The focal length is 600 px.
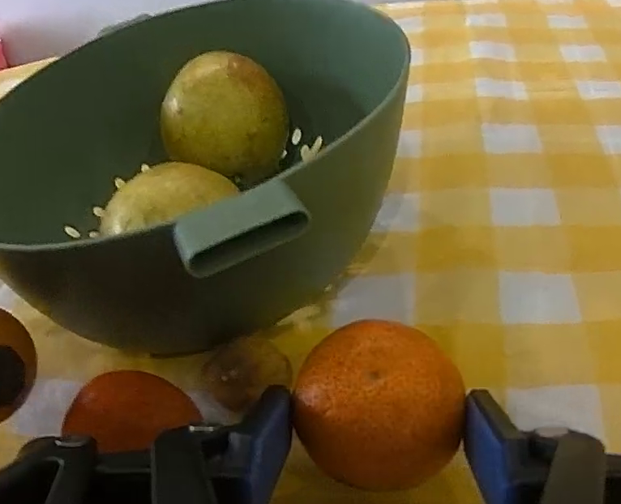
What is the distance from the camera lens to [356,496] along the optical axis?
0.17 m

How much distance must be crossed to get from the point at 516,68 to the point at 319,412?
11.79 inches

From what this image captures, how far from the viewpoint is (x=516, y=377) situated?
19.4cm

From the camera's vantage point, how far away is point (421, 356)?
0.439 feet

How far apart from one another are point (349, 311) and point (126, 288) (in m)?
0.09

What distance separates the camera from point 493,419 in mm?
115

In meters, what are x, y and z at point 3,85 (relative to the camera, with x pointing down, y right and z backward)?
(-0.161, -0.303, -0.526)

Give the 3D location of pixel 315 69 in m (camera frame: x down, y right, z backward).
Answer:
(-0.089, 0.001, -0.287)

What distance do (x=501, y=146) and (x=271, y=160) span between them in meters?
0.12

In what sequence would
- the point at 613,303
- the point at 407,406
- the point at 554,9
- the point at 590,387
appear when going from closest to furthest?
1. the point at 407,406
2. the point at 590,387
3. the point at 613,303
4. the point at 554,9

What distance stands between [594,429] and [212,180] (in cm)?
15.8

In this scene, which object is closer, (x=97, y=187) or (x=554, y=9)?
(x=97, y=187)

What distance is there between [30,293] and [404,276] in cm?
14.0

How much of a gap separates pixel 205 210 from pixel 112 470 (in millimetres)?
78

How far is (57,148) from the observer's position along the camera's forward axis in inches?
11.26

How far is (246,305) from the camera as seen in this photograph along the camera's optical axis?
0.20 meters

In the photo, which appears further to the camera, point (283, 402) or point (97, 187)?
point (97, 187)

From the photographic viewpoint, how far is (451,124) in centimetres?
31.8

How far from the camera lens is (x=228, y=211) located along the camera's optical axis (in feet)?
0.50

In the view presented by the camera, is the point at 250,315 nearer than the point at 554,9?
Yes

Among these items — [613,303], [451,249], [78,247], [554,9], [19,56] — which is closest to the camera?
[78,247]

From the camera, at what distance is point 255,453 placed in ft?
0.34

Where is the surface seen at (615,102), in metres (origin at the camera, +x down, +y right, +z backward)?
(-0.088, 0.174, -0.311)
